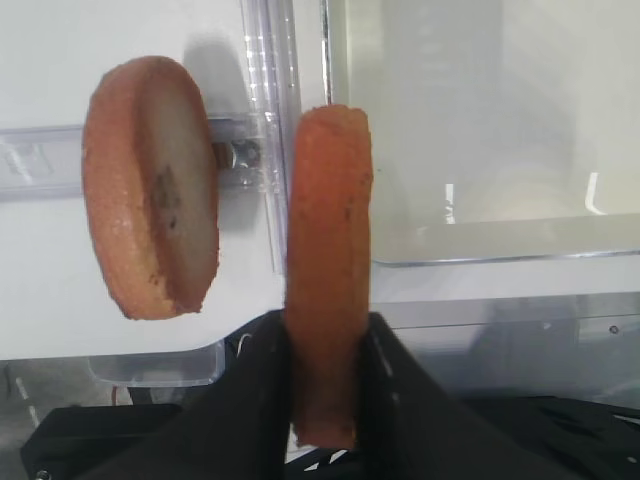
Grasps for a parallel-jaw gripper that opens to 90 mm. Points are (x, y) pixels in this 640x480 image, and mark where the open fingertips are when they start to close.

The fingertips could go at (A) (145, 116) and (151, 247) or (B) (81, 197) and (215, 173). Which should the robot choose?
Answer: B

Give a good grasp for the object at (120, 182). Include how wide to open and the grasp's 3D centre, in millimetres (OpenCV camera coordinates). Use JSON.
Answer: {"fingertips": [[57, 200], [248, 197]], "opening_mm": 65, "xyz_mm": [-57, -6, 168]}

